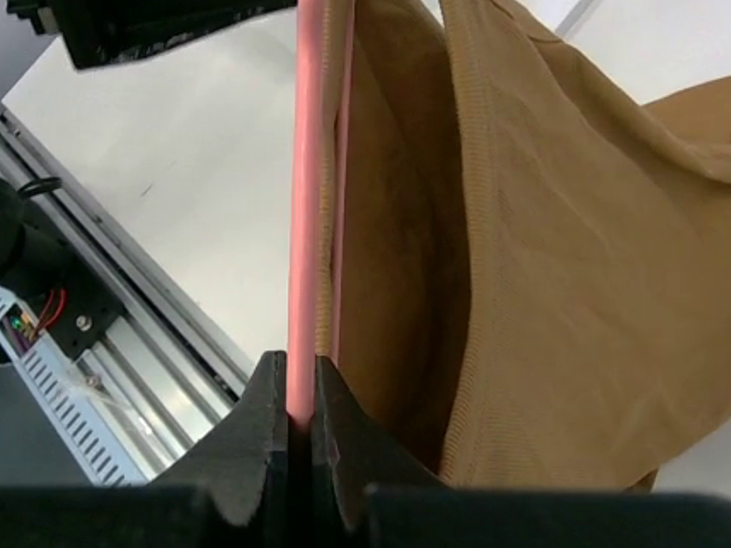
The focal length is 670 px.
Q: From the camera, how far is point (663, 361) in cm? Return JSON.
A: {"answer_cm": 39.3}
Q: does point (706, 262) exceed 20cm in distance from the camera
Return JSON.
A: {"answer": true}
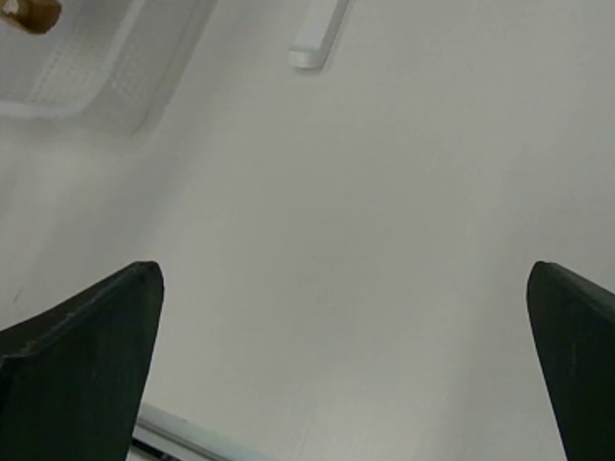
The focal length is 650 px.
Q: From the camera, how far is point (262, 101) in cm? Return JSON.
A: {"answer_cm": 62.5}
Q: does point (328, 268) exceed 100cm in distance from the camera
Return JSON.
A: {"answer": false}
